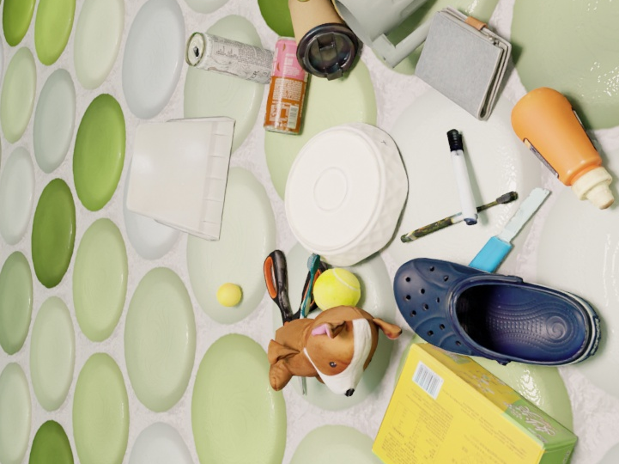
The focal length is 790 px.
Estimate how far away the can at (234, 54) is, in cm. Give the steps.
Edges: (186, 47), (273, 68)
Actual size ≈ 14.5 cm
Apparent size = sqrt((273 - 186)^2 + (68 - 47)^2) = 89 px
Depth = focal length * actual size / apparent size = 790 * 14.5 / 89 = 128.7 cm
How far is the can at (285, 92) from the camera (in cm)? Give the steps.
Edges: (293, 40), (280, 133)
Actual size ≈ 14.7 cm
Apparent size = sqrt((293 - 280)^2 + (133 - 40)^2) = 94 px
Depth = focal length * actual size / apparent size = 790 * 14.7 / 94 = 123.5 cm
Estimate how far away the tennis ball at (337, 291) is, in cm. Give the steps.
Edges: (312, 290), (361, 289)
Actual size ≈ 6.8 cm
Apparent size = sqrt((361 - 312)^2 + (290 - 289)^2) = 49 px
Depth = focal length * actual size / apparent size = 790 * 6.8 / 49 = 109.6 cm
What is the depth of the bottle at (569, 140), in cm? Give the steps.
Edges: (521, 97), (614, 199)
Actual size ≈ 15.0 cm
Apparent size = sqrt((614 - 521)^2 + (199 - 97)^2) = 138 px
Depth = focal length * actual size / apparent size = 790 * 15.0 / 138 = 85.9 cm
